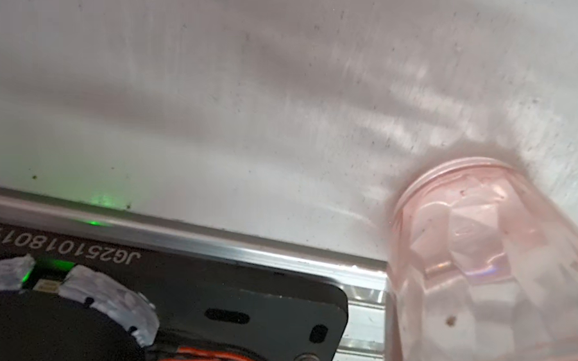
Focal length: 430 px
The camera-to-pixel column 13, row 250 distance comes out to 15.6 centimeters.
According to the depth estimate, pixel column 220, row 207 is 15.2 centimeters from the camera.
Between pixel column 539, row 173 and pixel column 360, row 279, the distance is 7.5 centimeters.
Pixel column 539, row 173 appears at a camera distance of 13.4 centimeters.
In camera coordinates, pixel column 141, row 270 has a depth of 15.9 centimeters.
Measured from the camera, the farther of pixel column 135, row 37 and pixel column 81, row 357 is pixel column 81, row 357.
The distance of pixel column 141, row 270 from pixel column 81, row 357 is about 2.9 centimeters.
